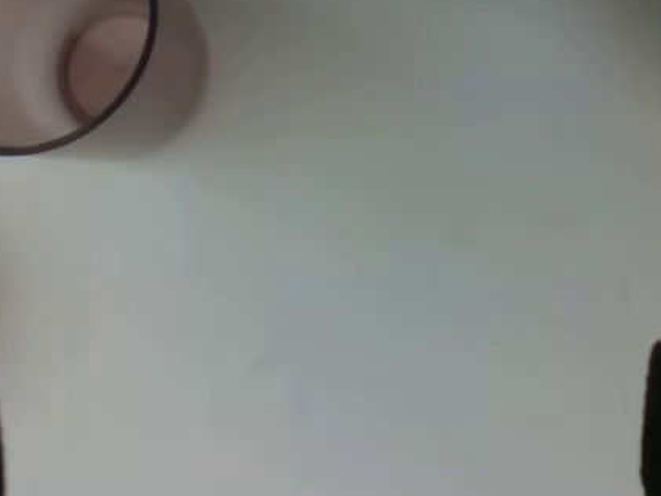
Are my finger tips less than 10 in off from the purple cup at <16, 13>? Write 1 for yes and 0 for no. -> 1
